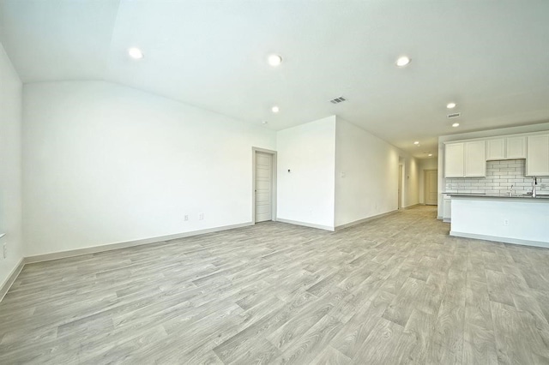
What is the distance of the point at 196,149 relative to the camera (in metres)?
4.49

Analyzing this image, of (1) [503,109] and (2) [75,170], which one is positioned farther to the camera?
(1) [503,109]

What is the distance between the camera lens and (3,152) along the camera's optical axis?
224 centimetres

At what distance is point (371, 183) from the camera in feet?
21.9

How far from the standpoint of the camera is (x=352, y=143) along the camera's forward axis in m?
5.64

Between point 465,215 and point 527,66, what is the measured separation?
9.85 ft

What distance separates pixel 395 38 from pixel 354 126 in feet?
11.7

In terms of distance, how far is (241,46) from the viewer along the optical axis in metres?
2.48

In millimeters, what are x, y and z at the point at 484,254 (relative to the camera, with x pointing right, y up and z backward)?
(3530, -1220, -3332)

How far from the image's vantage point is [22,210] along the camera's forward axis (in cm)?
284

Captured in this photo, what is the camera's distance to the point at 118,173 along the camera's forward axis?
3533 mm

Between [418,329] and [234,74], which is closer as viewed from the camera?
[418,329]

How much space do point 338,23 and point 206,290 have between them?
10.6 ft

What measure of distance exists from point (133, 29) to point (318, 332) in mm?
3566

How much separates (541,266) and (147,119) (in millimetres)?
6821

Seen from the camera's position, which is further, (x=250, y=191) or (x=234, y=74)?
(x=250, y=191)

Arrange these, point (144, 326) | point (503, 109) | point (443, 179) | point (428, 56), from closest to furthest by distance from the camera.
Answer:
point (144, 326)
point (428, 56)
point (503, 109)
point (443, 179)

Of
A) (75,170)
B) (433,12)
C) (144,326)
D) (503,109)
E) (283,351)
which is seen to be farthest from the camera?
(503,109)

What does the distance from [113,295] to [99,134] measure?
8.89 feet

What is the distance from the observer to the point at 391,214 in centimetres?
774

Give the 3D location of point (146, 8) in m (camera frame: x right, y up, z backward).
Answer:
(-1.27, 1.73, -1.97)

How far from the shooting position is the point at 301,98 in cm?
402

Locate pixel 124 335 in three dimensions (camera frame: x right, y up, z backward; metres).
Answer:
(-1.15, -1.18, -1.52)
